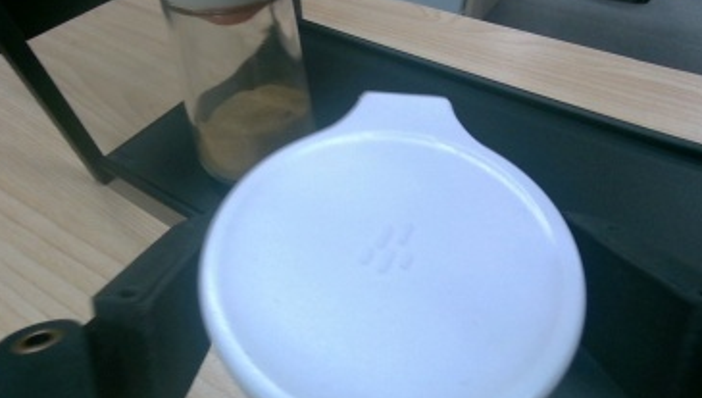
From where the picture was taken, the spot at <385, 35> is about eighteen inches away.
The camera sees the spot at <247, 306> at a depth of three inches.
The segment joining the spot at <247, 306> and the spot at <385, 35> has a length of seventeen inches.
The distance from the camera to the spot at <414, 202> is three inches.
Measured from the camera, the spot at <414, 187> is three inches away.
